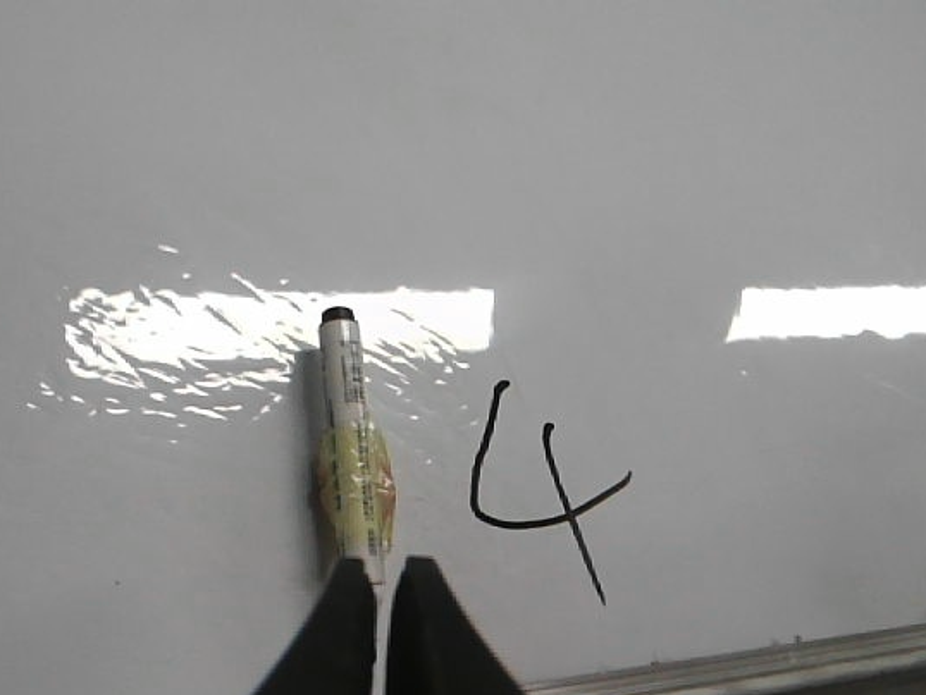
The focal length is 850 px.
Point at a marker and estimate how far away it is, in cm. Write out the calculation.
Position in the image: (355, 465)
Edge pixels: (319, 457), (384, 446)
Size in the image = √((384 − 319)² + (457 − 446)²) = 66 px
Actual size ≈ 2.4 cm
Depth = focal length × actual size ÷ size in the image = 850 × 2.4 ÷ 66 = 30.9 cm
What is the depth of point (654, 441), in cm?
38.6
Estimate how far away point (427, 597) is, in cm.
11.2
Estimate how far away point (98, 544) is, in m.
0.29
